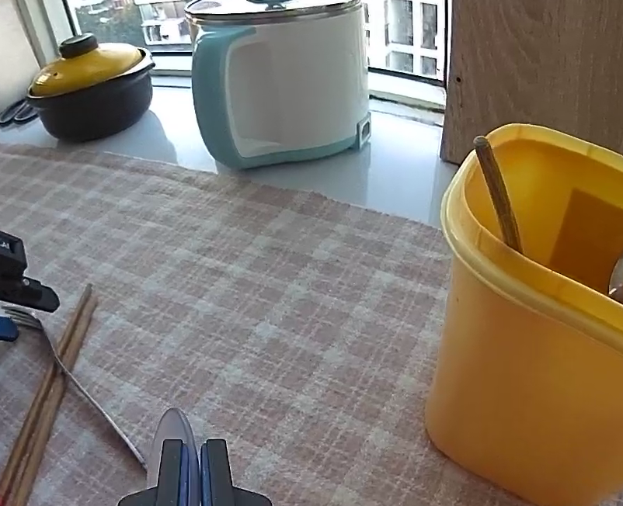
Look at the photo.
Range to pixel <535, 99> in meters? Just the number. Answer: 0.389
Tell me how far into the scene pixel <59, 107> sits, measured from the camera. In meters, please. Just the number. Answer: 0.489
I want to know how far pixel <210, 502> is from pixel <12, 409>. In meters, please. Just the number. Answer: 0.238
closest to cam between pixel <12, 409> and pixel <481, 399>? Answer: pixel <481, 399>
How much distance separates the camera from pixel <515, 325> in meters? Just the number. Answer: 0.150
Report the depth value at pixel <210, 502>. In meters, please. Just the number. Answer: 0.088
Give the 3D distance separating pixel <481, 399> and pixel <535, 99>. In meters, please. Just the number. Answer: 0.316
